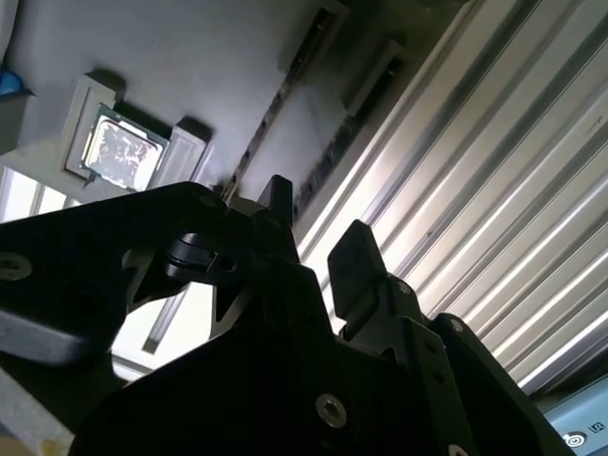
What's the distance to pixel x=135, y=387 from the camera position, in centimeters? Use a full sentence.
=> The picture puts pixel x=135, y=387 at a depth of 6.2 cm.
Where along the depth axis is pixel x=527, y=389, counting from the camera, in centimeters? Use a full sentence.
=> In camera coordinates, pixel x=527, y=389 has a depth of 30.5 cm.
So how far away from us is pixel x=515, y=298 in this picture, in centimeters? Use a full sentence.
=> The z-distance from the camera to pixel x=515, y=298 is 26.4 cm.
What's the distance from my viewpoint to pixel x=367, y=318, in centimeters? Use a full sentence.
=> The estimated depth of pixel x=367, y=318 from the camera is 11.5 cm.
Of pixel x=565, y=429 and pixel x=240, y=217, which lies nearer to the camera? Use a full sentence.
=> Looking at pixel x=565, y=429 and pixel x=240, y=217, the camera sits closer to pixel x=240, y=217.
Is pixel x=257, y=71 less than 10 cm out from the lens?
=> no
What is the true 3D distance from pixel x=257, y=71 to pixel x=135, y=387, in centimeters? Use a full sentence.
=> Measured point to point, pixel x=257, y=71 and pixel x=135, y=387 are 16.3 cm apart.
